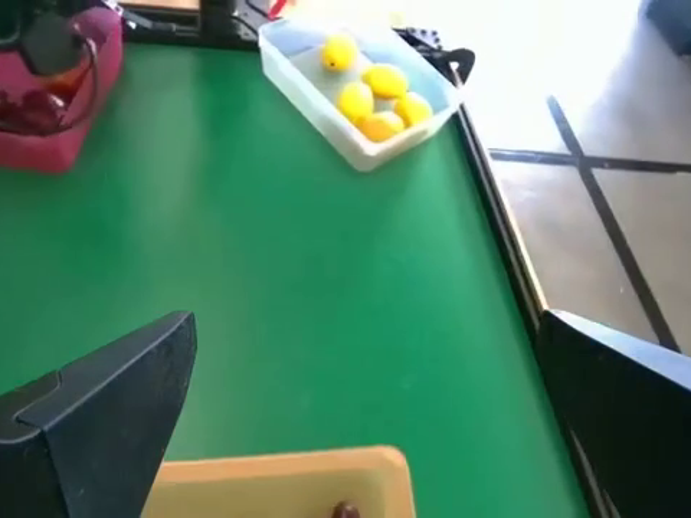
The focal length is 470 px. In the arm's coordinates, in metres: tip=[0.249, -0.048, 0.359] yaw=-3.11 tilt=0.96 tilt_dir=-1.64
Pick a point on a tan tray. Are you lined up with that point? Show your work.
Tan tray: at (268, 487)
Going straight down, the gripper lands at: (287, 510)
Error right in the picture ≈ -0.017 m
Error up in the picture ≈ 0.018 m
Picture right, in the arm's axes = (cos(yaw), sin(yaw)) = (cos(-3.11), sin(-3.11)) = (-1.000, -0.032)
Picture up, in the arm's axes = (-sin(yaw), cos(yaw)) = (0.032, -1.000)
Move = error right × picture right + error up × picture up = -0.017 × (-1.000, -0.032) + 0.018 × (0.032, -1.000) = (0.018, -0.017) m
Goal = tip + move = (0.249, -0.048) + (0.018, -0.017) = (0.267, -0.065) m
Length of the move = √(0.018² + (-0.017)²) = 0.025 m
Lined up (within 0.02 m)? 0.025 ≥ 0.02, so no
